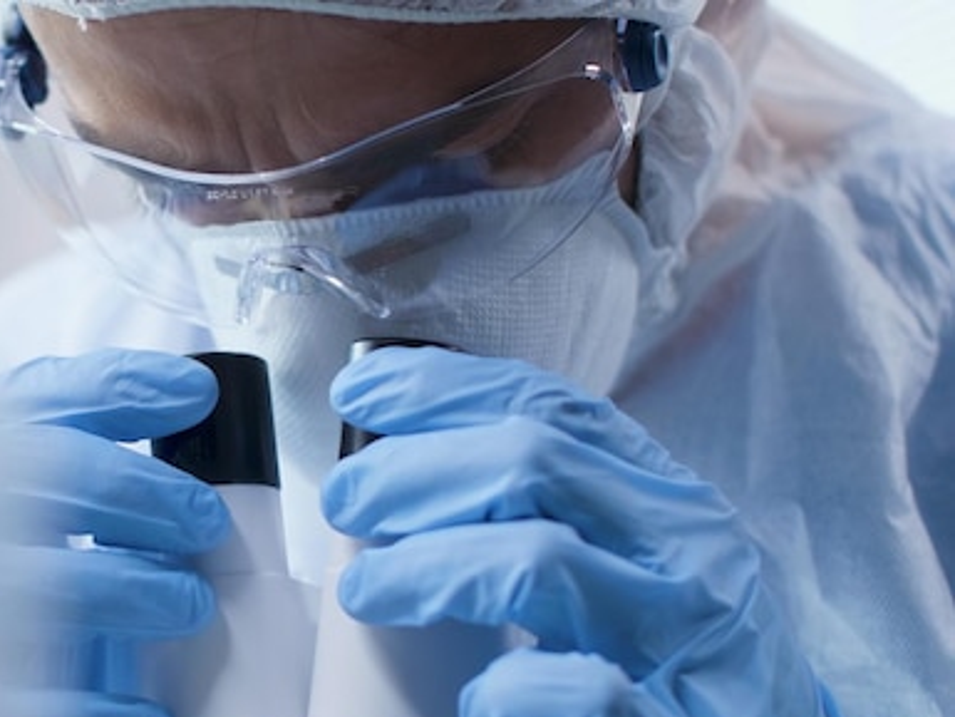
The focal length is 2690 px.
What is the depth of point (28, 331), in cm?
86.8
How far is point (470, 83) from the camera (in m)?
0.643
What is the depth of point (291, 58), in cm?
63.1
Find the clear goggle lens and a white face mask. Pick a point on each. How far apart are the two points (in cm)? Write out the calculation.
Clear goggle lens: at (350, 184), depth ≈ 65.2 cm
White face mask: at (445, 306), depth ≈ 66.4 cm
Gap across the image ≈ 3.8 cm
Depth gap = 66.4 - 65.2 = 1.2 cm
Total distance = √(gap across the image² + depth gap²) = √(3.8² + 1.2²) = 4.0 cm
